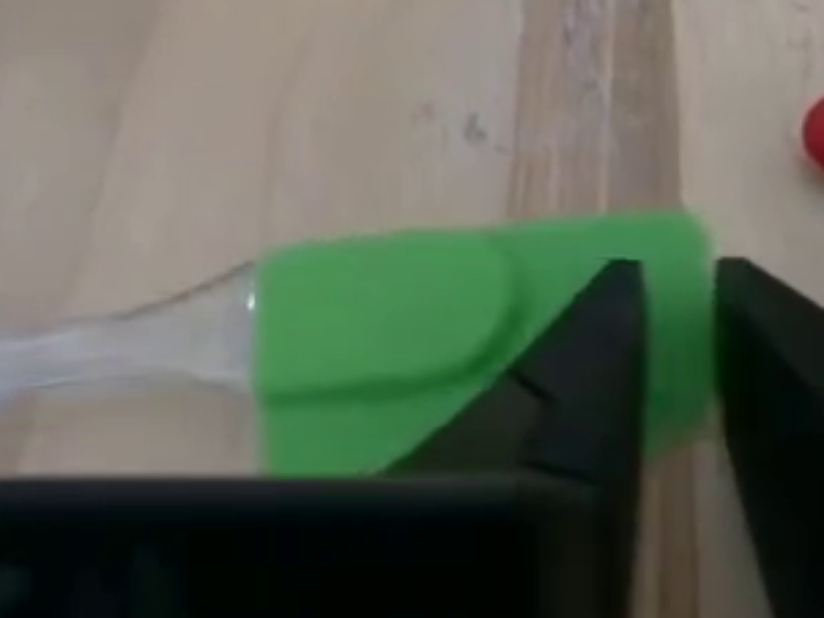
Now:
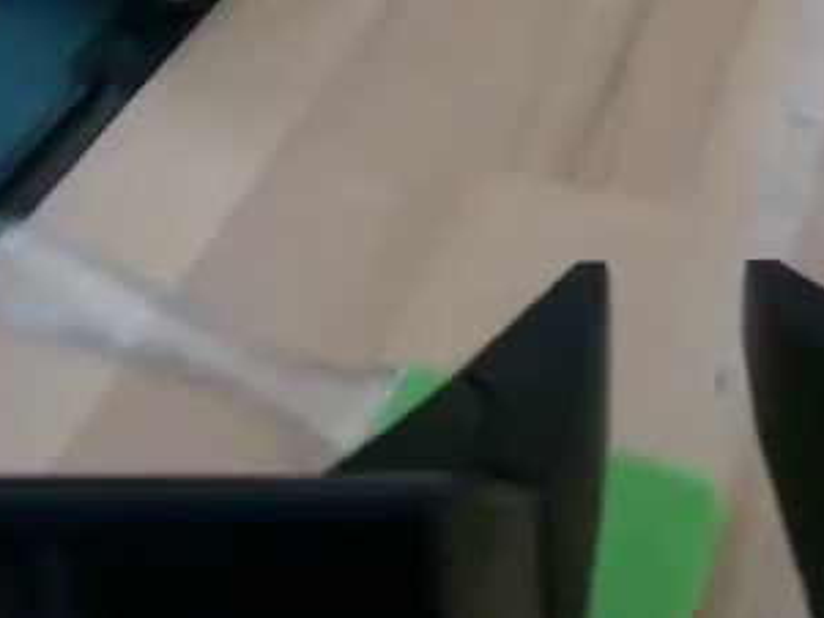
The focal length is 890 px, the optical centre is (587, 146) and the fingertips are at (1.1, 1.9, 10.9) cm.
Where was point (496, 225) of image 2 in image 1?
[194, 51]
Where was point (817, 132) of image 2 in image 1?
out of view
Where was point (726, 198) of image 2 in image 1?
out of view
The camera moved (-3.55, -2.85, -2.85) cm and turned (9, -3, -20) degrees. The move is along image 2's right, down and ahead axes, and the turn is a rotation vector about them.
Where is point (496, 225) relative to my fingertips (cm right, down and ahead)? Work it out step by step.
Match in image 1: (194, 51)
Lens distortion: small
With the camera's turn undone = (194, 51) rotated by (-9, 3, 20) degrees = (283, 73)
Shift in x = 283 − 496 = -213 px
Pixels from centre = 283 − 587 = -304 px
Depth = (focal length × move right − pixels from centre × move ahead) / shift = (890 × (-3.55) − (-304) × (-2.85)) / (-213) = (-3159.5 − 866.4) / (-213) = -4025.9 / (-213) = 18.9 cm
Right of the camera = (x − centre x) × depth / focal length = (496 − 587) × 18.9 / 890 = -1.9 cm
Down from the camera = (y − centre y) × depth / focal length = (225 − 146) × 18.9 / 890 = 1.7 cm
From the fingertips = (right, down, depth) − fingertips = (-1.9, 1.7, 18.9) − (1.1, 1.9, 10.9) = (-3.0, -0.2, 8.0) cm
Would the fingertips close on that exact spot? no
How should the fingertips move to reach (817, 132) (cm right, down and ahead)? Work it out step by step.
Match in image 1: out of view, so can't triangulate
Depth ≈ 19.3 cm
Right of the camera = (x − centre x) × depth / focal length = (817 − 587) × 19.3 / 890 = 5.0 cm
Down from the camera = (y − centre y) × depth / focal length = (132 − 146) × 19.3 / 890 = -0.3 cm
From the fingertips = (right, down, depth) − fingertips = (5.0, -0.3, 19.3) − (1.1, 1.9, 10.9) = (3.9, -2.2, 8.4) cm
Would the fingertips close on that exact spot? no
